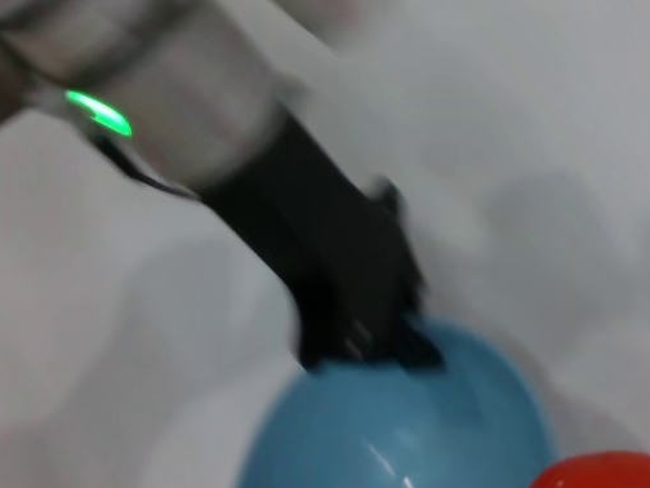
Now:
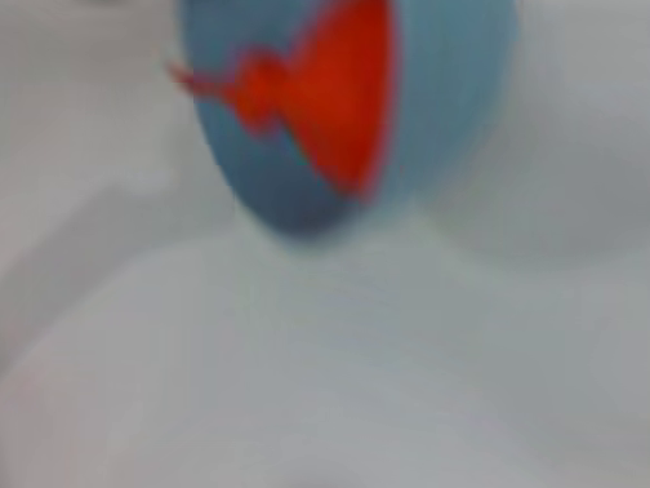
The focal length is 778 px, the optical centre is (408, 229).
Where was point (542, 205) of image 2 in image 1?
out of view
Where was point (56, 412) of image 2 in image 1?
[207, 450]
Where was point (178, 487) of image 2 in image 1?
out of view
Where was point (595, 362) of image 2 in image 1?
out of view
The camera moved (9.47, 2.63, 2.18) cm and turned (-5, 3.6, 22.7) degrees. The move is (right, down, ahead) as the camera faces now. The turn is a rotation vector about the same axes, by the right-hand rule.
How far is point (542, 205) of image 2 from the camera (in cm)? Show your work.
Same point in image 1: out of view, so can't triangulate
Depth by eye ≈ 34.5 cm
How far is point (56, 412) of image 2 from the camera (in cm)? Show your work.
Same point in image 1: (207, 450)
Lens distortion: small
Corrected for the turn = (207, 450) rotated by (5, -3.6, -22.7) degrees = (248, 451)
Shift in x = 248 - 56 = 192 px
Pixels from centre = 248 - 408 = -160 px
Depth = (focal length × move right - pixels from centre × move ahead) / shift = (778 × 9.47 - (-160) × 2.18) / 192 = (7367.66 - (-348.8)) / 192 = 7716.46 / 192 = 40.2 cm
